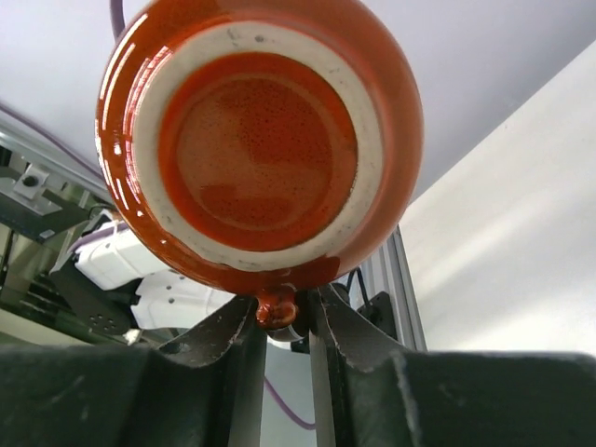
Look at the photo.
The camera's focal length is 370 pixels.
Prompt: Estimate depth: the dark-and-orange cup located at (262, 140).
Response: approx. 3.8 in

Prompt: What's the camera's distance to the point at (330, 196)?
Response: approx. 3.9 in

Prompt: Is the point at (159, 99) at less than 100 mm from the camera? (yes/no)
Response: yes

